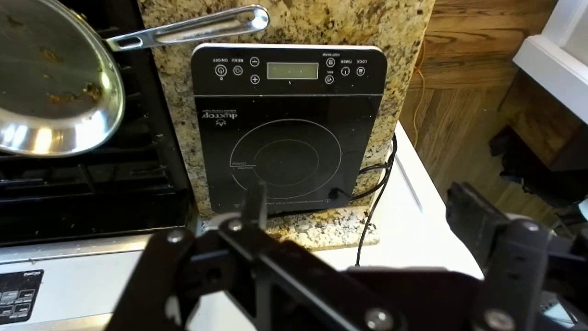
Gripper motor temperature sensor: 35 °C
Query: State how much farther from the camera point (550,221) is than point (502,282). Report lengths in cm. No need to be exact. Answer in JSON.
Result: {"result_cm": 297}
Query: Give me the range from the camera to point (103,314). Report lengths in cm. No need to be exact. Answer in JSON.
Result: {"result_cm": 53}
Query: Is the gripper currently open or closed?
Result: It appears open.
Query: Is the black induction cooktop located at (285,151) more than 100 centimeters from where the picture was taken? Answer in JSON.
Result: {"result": false}
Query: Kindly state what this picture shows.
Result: The picture shows a kitchen work area viewed from above, with a portable cooktop on a granite counter beside a stove holding a used metal pan.
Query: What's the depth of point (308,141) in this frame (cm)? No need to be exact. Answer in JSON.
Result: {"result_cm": 58}
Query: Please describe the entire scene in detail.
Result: A portable black cooktop with a small display and a row of control buttons rests on a speckled granite counter. To its left, a metal pan with food residue sits over the black grates of a stove, while a wooden floor is visible on the right. Dark gripper parts extend across the bottom of the view.
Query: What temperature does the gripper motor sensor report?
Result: The gripper motor temperature sensor reports 35 °C.
